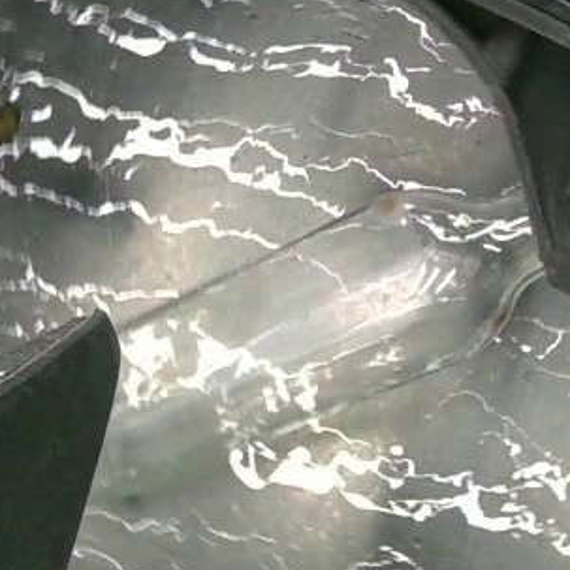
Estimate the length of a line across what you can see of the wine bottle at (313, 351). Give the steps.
Physical size ≈ 7.9 cm
Edges: (272, 254), (338, 408)
Size in the image = √((338 − 272)² + (408 − 254)²) = 168 px
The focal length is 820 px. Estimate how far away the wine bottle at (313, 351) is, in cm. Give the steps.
Distance = focal length × physical size ÷ size in the image = 820 × 7.9 ÷ 168 = 38.6 cm
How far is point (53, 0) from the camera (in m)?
0.449
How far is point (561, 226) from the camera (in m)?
0.251
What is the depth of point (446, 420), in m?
0.360
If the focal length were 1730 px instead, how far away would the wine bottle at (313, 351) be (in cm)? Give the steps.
Distance = focal length × physical size ÷ size in the image = 1730 × 7.9 ÷ 168 = 81.4 cm
